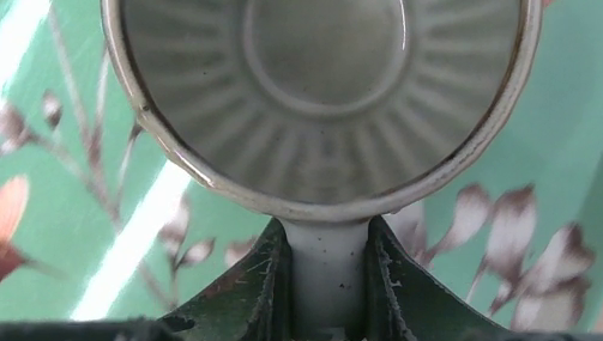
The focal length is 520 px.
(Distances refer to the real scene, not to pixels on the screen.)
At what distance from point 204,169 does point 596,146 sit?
14.1 cm

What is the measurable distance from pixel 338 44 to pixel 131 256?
10.6 centimetres

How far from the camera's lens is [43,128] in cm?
18.1

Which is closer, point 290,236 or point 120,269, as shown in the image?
point 290,236

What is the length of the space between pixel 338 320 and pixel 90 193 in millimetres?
106

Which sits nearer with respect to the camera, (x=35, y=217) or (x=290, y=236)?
(x=290, y=236)

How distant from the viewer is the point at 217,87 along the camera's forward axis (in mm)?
126

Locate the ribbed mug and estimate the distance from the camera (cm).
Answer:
[325,29], 13.7 cm

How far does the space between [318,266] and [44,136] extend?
4.55 inches

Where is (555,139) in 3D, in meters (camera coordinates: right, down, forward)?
(0.090, -0.011, 0.175)

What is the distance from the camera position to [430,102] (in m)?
0.13

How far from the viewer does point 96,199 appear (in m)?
0.18

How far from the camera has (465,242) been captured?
182 mm

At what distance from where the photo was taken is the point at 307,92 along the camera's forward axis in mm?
139

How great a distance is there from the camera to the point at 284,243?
11.7 centimetres

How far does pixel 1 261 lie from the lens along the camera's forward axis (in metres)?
0.19

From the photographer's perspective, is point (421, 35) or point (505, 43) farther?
point (421, 35)

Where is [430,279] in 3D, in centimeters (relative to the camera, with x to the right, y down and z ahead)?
(2.4, 2.0, 9.5)
